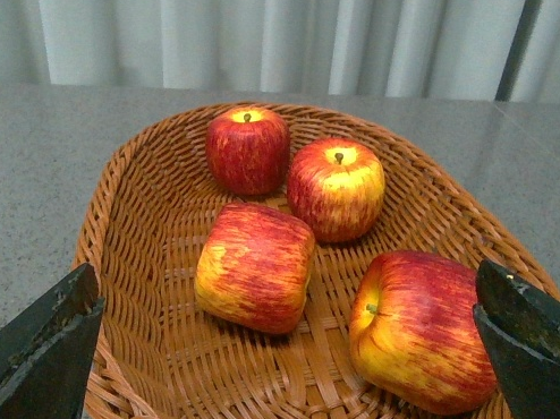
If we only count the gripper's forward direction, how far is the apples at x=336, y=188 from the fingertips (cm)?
It's 17.6 centimeters.
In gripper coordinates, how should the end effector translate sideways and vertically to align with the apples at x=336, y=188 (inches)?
Move 2.2 inches to the right and 3.5 inches down.
